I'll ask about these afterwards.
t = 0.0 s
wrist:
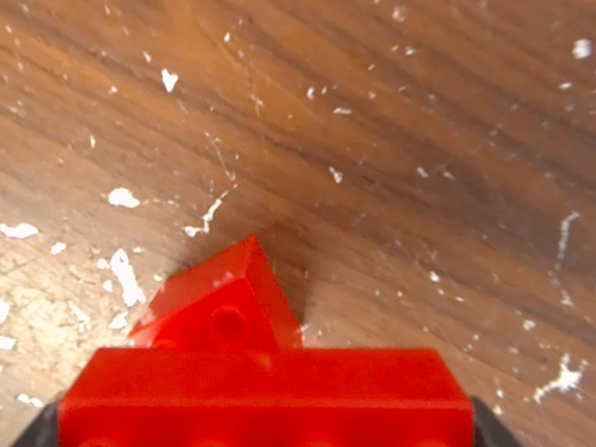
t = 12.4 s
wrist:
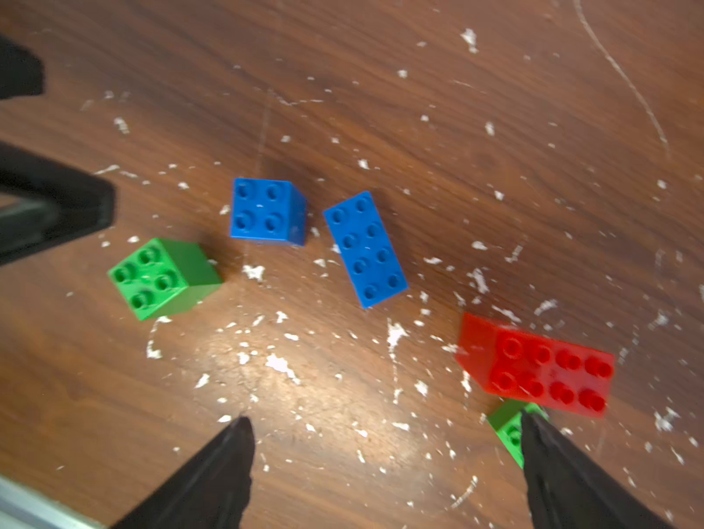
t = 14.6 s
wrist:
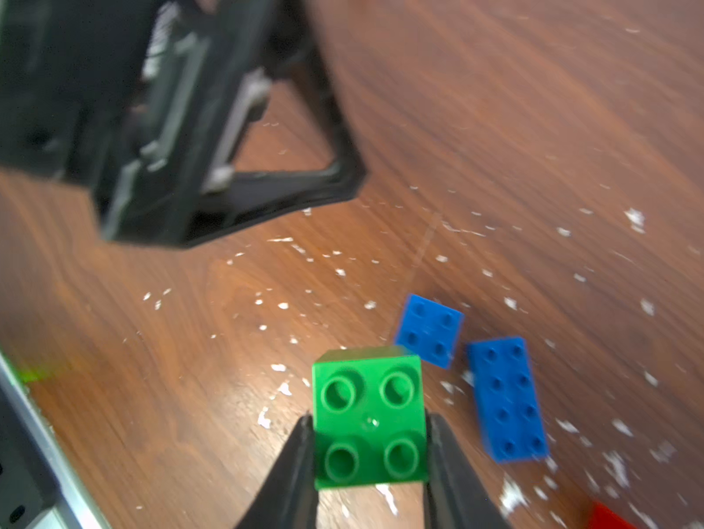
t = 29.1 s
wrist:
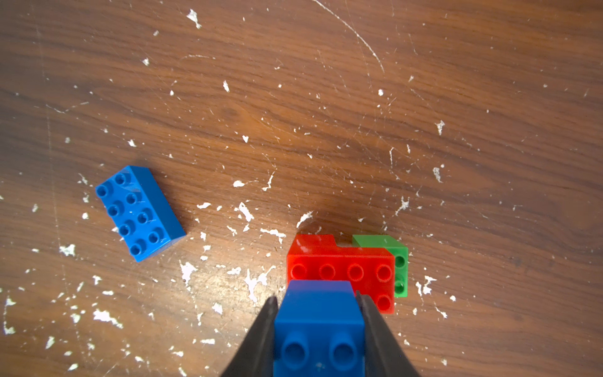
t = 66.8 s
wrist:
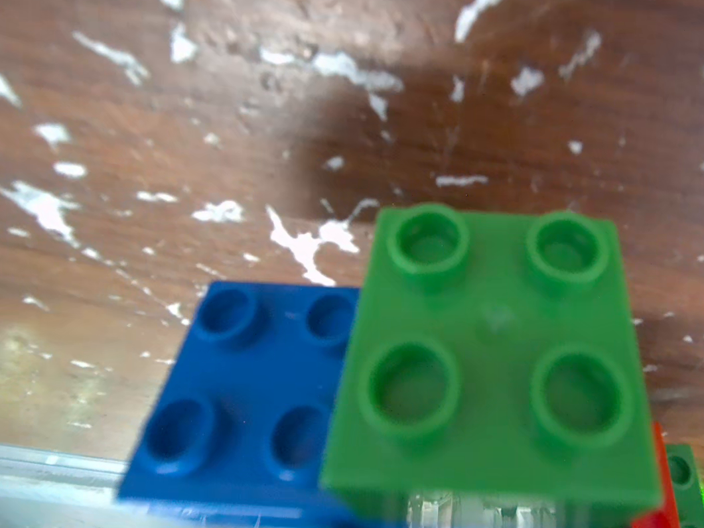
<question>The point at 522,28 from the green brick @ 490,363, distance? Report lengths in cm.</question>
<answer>4.5</answer>
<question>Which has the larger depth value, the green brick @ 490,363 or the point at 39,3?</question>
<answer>point at 39,3</answer>
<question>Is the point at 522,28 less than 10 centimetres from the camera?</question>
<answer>yep</answer>
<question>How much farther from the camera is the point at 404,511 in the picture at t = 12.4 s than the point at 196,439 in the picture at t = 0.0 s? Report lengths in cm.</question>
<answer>12.2</answer>
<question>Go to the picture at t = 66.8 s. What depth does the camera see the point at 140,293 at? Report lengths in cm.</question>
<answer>14.0</answer>
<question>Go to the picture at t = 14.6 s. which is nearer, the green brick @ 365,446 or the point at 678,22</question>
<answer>green brick @ 365,446</answer>
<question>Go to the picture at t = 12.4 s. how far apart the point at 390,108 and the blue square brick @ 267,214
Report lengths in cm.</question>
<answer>11.3</answer>
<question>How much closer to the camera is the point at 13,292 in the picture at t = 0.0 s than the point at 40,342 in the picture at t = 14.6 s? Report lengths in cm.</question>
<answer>7.6</answer>
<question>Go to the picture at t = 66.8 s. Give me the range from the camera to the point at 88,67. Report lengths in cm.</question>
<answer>8.6</answer>
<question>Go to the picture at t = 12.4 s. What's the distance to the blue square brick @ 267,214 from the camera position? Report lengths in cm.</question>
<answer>17.4</answer>
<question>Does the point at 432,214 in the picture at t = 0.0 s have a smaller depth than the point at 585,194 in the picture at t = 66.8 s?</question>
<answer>nope</answer>
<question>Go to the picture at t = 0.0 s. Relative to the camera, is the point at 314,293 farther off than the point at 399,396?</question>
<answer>yep</answer>
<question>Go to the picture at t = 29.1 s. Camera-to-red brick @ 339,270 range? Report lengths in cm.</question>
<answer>12.3</answer>
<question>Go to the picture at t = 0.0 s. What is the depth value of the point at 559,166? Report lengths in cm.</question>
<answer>15.9</answer>
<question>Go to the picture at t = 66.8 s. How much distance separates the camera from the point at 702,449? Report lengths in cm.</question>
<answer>15.3</answer>
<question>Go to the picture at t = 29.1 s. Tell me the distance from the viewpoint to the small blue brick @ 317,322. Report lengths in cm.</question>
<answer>7.2</answer>
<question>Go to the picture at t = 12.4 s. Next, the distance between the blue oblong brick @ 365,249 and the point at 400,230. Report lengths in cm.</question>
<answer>3.4</answer>
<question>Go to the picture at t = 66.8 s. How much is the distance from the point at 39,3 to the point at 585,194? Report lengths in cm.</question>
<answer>9.4</answer>
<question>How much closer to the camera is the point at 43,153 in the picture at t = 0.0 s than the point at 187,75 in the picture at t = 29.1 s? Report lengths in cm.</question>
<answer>3.2</answer>
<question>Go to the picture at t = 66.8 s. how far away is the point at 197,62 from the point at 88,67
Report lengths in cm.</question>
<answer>1.9</answer>
